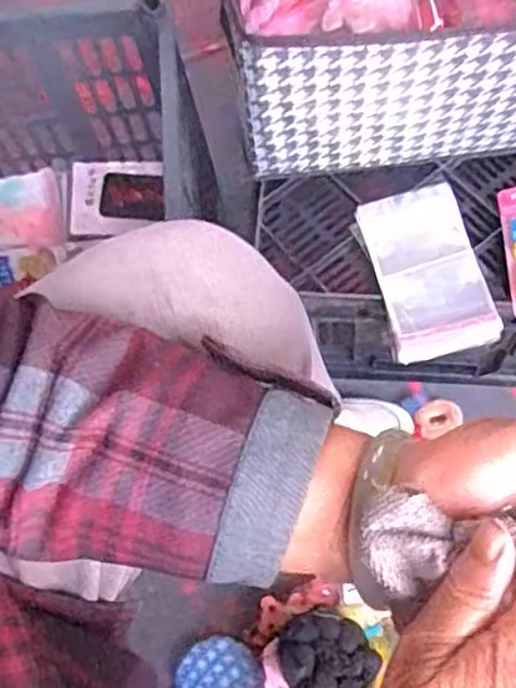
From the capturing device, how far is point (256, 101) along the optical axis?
2.109ft

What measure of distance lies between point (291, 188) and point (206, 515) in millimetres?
515

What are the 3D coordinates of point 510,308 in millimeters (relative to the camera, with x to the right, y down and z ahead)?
(237, -32, 672)

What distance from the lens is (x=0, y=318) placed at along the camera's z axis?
317 mm

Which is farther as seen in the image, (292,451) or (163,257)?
(163,257)

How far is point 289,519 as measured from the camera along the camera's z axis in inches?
11.22

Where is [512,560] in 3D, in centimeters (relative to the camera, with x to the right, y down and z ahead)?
(8.7, 7.4, 23.9)

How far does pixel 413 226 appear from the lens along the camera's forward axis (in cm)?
71.4

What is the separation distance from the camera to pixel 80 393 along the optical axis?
303 mm

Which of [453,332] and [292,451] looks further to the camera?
[453,332]

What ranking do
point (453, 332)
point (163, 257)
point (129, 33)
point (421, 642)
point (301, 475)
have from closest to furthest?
point (421, 642) → point (301, 475) → point (163, 257) → point (453, 332) → point (129, 33)

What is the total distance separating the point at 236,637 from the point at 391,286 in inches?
15.24

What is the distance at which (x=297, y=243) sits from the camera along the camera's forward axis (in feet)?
2.422

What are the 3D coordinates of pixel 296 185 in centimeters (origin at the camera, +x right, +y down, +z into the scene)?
(4.1, -15.7, 75.2)

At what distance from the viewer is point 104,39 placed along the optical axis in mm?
804

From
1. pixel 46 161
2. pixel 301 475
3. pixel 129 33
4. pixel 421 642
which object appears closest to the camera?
pixel 421 642

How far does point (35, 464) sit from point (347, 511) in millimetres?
125

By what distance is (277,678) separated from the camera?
0.655m

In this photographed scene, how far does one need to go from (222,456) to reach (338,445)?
47 mm

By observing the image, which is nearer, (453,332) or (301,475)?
(301,475)

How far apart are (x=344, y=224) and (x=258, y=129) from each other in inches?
4.87

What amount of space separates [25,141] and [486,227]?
551 mm

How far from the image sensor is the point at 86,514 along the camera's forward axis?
305 mm
